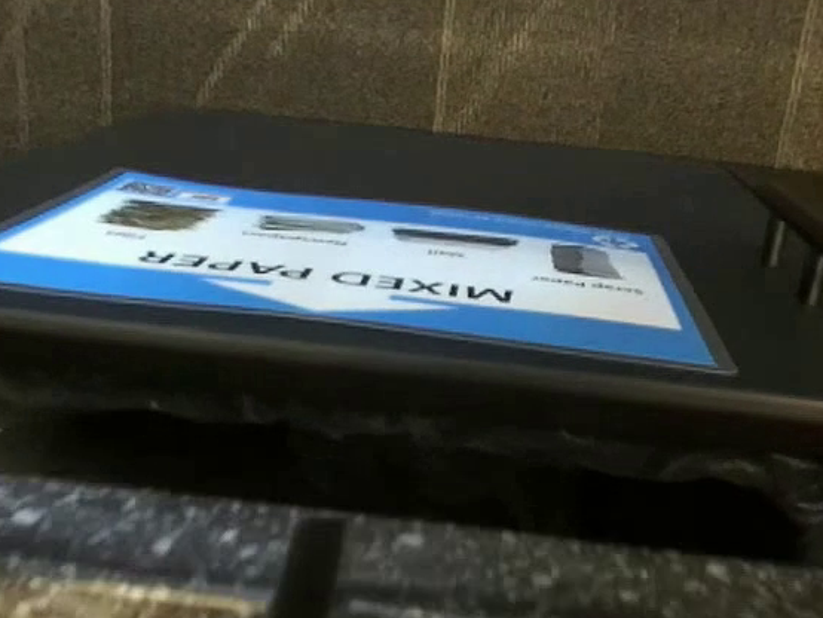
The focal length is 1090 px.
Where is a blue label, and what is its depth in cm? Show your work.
Pixel: (501, 278)
Edge pixels: (12, 223), (694, 302)
Span in the image = sqrt((694 - 12)**2 + (302 - 223)**2) = 687 px
Actual span ~ 28.5 cm
Distance = focal length * actual span / span in the image = 1090 * 28.5 / 687 = 45.2 cm
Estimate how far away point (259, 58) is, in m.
0.979
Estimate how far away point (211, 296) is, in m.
0.386
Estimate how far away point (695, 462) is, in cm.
37.5
